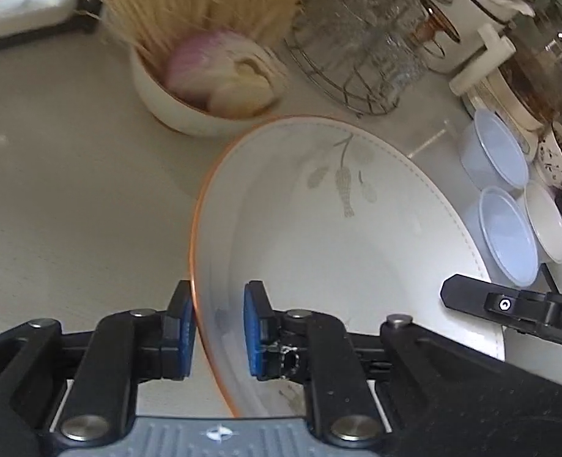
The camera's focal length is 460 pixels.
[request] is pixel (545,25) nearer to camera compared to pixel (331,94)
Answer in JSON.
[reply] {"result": false}
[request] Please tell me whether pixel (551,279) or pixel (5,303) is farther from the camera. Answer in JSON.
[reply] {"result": "pixel (551,279)"}
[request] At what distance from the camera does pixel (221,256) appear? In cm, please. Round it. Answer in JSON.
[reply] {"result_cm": 17}
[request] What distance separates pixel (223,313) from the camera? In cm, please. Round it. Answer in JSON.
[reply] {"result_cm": 16}
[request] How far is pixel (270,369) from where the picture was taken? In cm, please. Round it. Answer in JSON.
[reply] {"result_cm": 11}
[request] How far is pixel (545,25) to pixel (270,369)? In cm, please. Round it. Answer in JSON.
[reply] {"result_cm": 68}
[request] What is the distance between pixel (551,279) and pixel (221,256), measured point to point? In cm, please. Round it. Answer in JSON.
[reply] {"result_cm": 70}
